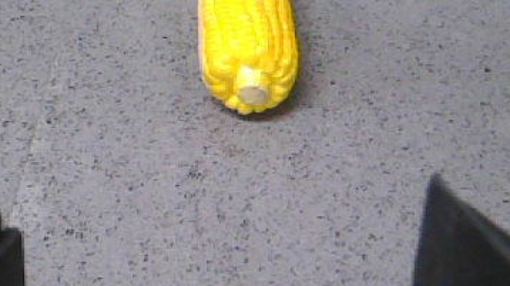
Please report the left/right offset of the corn from the gripper. (in centimetres) Digits only. Positive means right.
1.9
Robot, how far forward along the gripper's axis is the corn from your fingertips in centimetres? Digits only.
24.6
